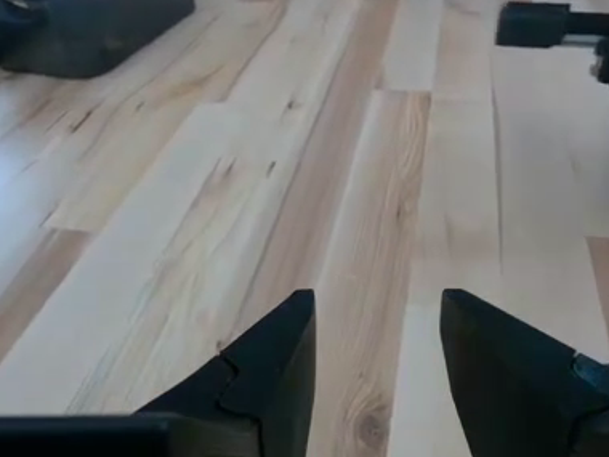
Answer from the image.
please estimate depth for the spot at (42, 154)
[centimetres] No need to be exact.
37
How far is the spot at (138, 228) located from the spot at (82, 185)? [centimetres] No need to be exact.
6
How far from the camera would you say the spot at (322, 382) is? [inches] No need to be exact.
8
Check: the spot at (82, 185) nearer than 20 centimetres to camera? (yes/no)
no
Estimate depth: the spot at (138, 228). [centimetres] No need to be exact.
30
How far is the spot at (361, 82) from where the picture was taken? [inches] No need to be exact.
16
